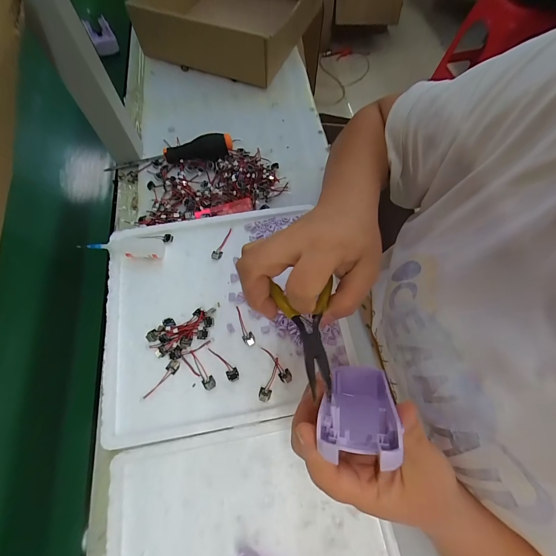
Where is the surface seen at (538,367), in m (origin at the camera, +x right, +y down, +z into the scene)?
(0.169, 0.058, 0.186)

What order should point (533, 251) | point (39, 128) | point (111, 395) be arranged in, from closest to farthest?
point (533, 251)
point (111, 395)
point (39, 128)

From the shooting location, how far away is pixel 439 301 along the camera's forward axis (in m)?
0.228

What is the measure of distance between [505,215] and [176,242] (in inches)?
13.42

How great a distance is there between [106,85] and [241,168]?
7.55 inches

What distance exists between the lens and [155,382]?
0.310m

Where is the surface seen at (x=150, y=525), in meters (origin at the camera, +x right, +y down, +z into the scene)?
(-0.117, 0.226, 0.262)

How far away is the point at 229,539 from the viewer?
261 mm

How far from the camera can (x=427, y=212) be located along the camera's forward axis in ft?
0.904

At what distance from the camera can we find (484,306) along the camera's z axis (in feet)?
0.676

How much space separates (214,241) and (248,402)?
0.661 ft

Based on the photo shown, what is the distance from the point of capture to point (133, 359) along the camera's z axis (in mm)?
317

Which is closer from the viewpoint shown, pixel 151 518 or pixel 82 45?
pixel 151 518

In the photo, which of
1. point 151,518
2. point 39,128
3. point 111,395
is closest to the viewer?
point 151,518

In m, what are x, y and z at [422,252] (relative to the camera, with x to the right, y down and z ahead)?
(0.134, -0.024, 0.264)

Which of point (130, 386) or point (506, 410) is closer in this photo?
point (506, 410)

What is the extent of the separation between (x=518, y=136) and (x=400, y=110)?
0.447 ft

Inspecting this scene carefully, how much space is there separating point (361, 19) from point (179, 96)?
49.21 inches

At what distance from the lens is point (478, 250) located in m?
0.214

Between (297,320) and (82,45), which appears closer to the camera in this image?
(297,320)

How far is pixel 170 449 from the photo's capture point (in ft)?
0.924

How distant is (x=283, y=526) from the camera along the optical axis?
267mm

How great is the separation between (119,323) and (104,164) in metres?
0.261
